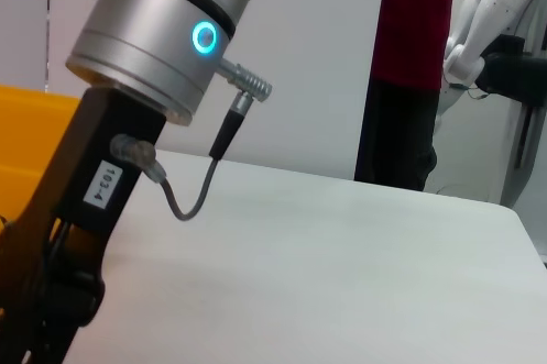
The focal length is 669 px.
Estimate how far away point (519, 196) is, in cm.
205.7
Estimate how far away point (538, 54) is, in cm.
200.7
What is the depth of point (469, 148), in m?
2.624
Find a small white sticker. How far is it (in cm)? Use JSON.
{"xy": [107, 185], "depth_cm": 26.9}
